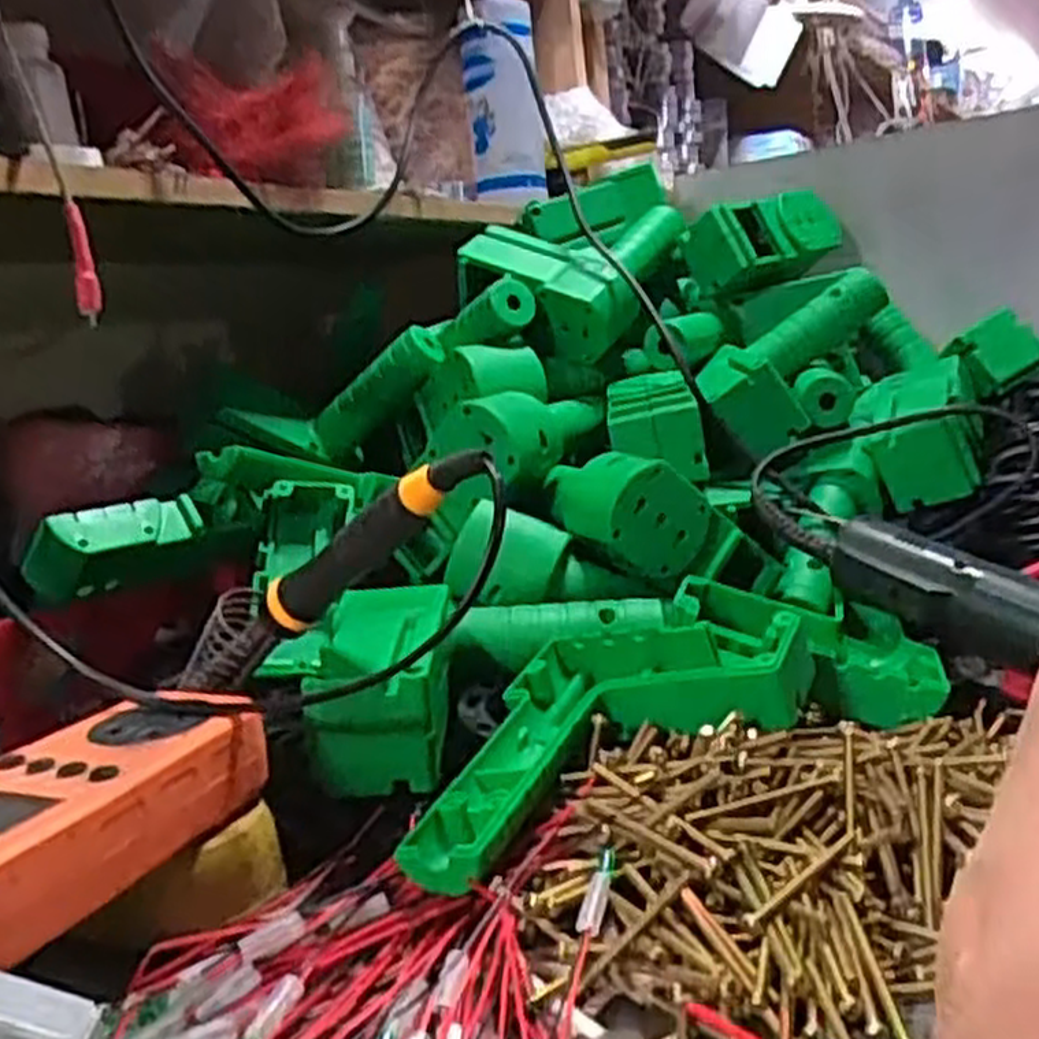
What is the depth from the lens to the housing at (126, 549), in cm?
54.1
